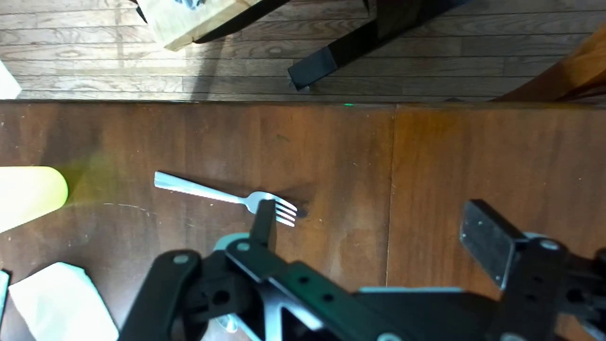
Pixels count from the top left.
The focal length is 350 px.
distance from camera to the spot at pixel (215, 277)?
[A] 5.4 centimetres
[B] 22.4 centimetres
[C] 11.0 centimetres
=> [C] 11.0 centimetres
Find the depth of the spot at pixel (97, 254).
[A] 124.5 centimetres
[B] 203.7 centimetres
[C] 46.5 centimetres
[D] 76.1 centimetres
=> [C] 46.5 centimetres
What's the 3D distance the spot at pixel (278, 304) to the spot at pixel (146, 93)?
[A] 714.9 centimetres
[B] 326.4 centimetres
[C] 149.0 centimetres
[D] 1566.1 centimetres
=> [C] 149.0 centimetres
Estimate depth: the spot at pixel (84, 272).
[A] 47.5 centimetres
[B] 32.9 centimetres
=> [A] 47.5 centimetres
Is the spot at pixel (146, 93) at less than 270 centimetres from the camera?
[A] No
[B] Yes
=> [B] Yes
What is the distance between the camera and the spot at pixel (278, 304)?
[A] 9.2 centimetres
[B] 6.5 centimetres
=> [A] 9.2 centimetres
